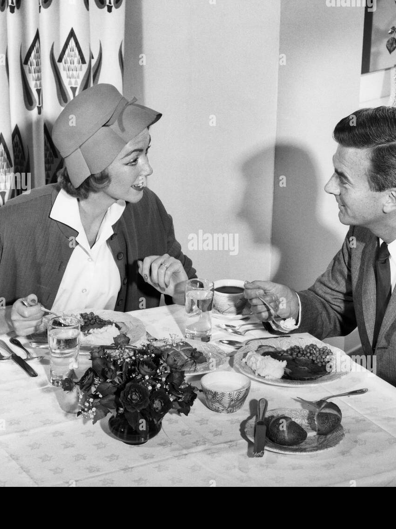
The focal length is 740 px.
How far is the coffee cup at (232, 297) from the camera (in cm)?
226.8
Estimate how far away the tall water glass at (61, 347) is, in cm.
178.7
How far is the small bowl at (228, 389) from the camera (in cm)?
168.8
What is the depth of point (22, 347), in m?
1.982
